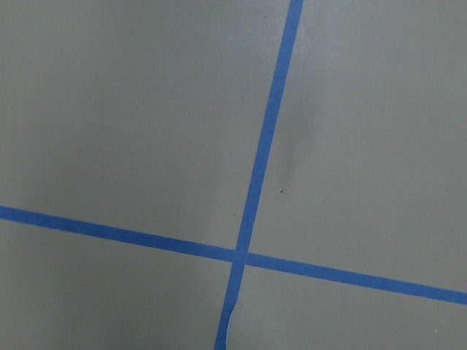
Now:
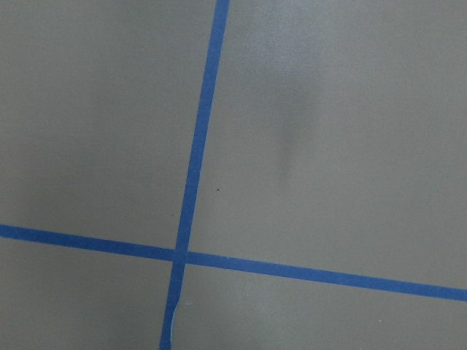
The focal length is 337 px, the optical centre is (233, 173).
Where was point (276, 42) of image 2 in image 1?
[347, 45]
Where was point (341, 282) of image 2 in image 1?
[399, 290]
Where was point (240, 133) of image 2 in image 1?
[307, 134]
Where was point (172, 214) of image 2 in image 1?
[234, 214]
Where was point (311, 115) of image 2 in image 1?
[378, 120]
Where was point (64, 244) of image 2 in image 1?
[123, 240]
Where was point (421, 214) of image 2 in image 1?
out of view
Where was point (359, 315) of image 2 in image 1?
[415, 324]
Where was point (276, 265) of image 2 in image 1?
[335, 270]
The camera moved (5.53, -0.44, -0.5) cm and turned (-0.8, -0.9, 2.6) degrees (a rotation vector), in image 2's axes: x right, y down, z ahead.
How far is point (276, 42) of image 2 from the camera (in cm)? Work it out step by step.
Same point in image 1: (347, 45)
Lens distortion: small
Corrected for the turn = (347, 45) rotated by (0.8, 0.9, -2.6) degrees = (347, 34)
Disparity in x = 347 - 276 = 71 px
Pixels from centre = 347 - 233 = 114 px
Depth = (focal length * move right - pixels from centre * move ahead) / disparity = (337 * 5.53 - 114 * (-0.5)) / 71 = (1863.61 - (-57)) / 71 = 1920.61 / 71 = 27.1 cm
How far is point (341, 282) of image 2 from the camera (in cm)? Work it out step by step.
Same point in image 1: (399, 290)
Lens distortion: small
Corrected for the turn = (399, 290) rotated by (0.8, 0.9, -2.6) degrees = (410, 278)
Disparity in x = 410 - 341 = 69 px
Pixels from centre = 410 - 233 = 177 px
Depth = (focal length * move right - pixels from centre * move ahead) / disparity = (337 * 5.53 - 177 * (-0.5)) / 69 = (1863.61 - (-88.5)) / 69 = 1952.11 / 69 = 28.3 cm
